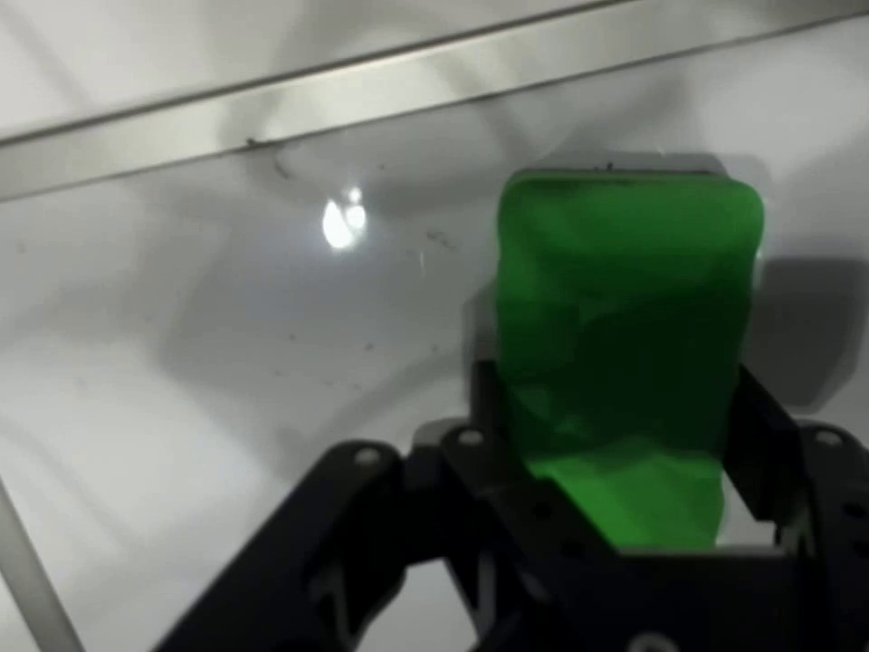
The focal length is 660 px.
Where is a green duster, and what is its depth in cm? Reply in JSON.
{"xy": [623, 254], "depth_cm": 14.0}
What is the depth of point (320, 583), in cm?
9.0
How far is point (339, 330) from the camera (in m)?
0.172
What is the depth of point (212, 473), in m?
0.188
